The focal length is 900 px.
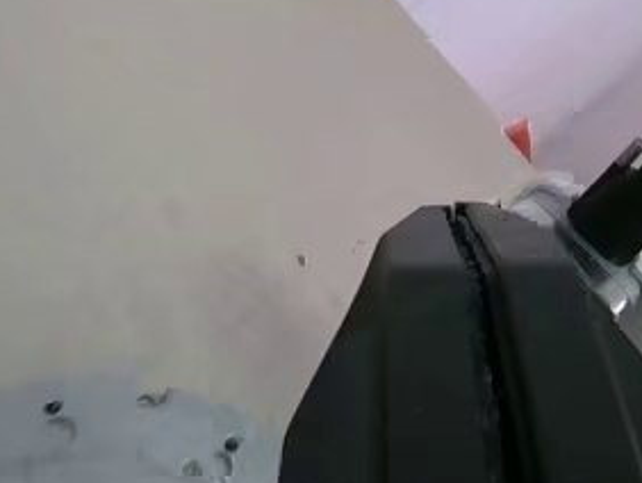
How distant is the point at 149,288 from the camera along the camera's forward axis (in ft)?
0.864

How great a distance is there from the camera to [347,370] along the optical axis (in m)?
0.070

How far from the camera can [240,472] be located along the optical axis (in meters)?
0.216

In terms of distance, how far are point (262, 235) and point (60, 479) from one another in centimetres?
15.8

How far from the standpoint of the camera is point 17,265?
0.759 ft

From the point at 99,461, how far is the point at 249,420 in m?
0.060

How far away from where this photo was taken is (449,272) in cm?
7.5

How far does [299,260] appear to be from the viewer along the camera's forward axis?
1.099 feet

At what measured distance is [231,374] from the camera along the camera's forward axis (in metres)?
0.267

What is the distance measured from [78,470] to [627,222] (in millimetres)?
134

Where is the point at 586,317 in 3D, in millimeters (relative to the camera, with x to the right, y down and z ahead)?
(21, 6, 69)

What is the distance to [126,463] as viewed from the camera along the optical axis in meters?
0.193

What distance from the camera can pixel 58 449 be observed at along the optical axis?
0.607 ft

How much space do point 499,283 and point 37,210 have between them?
200 millimetres

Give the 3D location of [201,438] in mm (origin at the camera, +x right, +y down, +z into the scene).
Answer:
(-28, 46, 217)

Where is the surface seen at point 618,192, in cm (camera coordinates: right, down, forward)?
(7.2, -1.2, 21.2)

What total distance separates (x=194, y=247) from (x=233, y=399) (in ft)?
0.184
